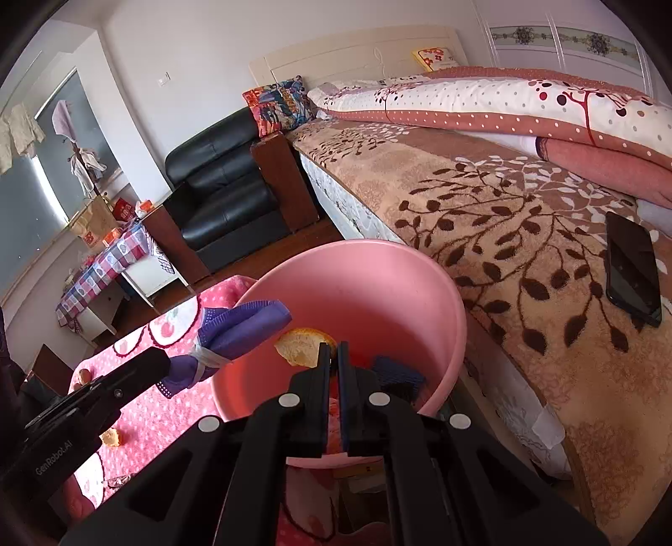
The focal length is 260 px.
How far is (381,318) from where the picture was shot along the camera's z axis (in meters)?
0.324

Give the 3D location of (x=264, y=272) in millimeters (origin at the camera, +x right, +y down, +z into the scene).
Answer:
(-349, -68, 1264)

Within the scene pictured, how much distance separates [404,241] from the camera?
13.03 inches

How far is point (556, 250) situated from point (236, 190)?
4.599 feet

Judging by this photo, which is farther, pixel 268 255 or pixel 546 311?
pixel 268 255

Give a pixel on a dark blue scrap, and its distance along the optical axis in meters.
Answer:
(397, 371), 0.360 meters

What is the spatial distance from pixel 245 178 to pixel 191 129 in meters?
0.731

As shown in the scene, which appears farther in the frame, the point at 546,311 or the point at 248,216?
the point at 248,216

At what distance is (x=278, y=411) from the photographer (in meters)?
0.072

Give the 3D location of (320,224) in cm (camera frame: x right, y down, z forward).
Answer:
(-7.4, -33.8, 139.0)

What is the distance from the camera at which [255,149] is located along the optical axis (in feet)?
3.567

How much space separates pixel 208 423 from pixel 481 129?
1.820 feet

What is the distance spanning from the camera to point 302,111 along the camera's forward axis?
1.380 metres

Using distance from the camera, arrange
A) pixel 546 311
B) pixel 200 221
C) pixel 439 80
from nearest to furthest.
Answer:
1. pixel 546 311
2. pixel 439 80
3. pixel 200 221

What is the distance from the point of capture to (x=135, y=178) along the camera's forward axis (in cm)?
142.4

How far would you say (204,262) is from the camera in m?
1.353

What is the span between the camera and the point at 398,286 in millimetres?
269

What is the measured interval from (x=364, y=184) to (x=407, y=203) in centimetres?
13.5

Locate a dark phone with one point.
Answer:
(632, 269)
